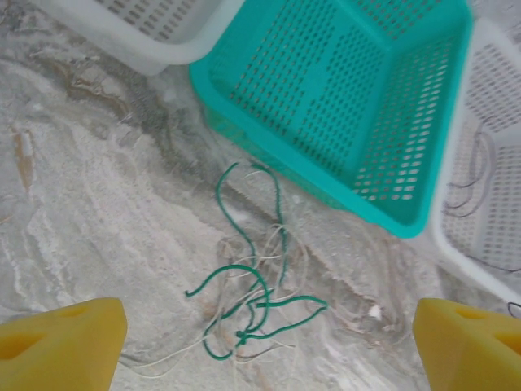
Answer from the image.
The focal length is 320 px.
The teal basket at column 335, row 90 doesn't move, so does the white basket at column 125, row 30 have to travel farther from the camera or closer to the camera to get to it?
farther
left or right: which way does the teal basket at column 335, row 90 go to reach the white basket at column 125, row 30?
left
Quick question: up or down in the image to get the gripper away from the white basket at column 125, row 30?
down
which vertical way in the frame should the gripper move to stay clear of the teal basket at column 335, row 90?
down
